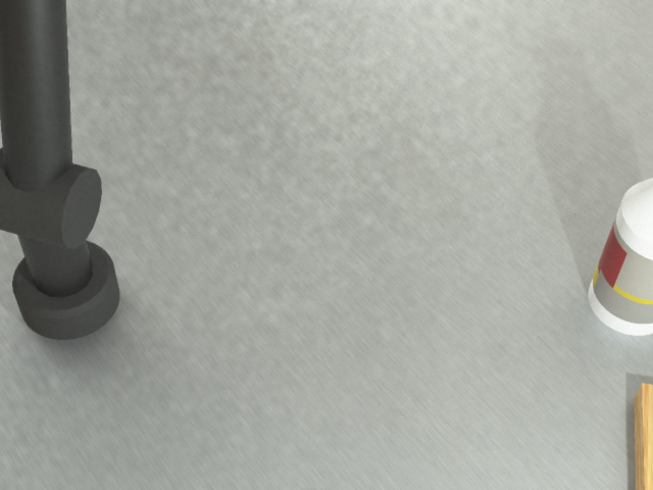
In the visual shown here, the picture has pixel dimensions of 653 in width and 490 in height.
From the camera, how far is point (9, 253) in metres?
0.791

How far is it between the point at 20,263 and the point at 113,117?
0.632ft

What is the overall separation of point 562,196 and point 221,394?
1.085 feet

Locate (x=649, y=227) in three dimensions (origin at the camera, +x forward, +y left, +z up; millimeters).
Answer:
(678, -217, 12)

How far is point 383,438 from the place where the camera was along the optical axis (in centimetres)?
69.9

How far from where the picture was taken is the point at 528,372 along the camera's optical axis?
0.734 meters

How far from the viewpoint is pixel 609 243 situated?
2.374 feet

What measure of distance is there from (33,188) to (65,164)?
0.025m

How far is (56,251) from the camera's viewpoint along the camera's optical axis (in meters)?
0.686

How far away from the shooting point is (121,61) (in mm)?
931

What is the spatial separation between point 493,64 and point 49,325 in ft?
1.538

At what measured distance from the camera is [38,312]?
71.8cm

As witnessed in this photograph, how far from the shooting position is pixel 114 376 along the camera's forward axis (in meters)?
0.725

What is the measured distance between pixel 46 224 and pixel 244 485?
21.2 cm

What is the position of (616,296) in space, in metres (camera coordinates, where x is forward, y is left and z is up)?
(0.734, -0.211, -0.038)

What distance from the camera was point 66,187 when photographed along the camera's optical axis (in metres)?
0.643

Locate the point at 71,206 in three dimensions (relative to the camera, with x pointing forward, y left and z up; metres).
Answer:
(0.651, 0.161, 0.024)
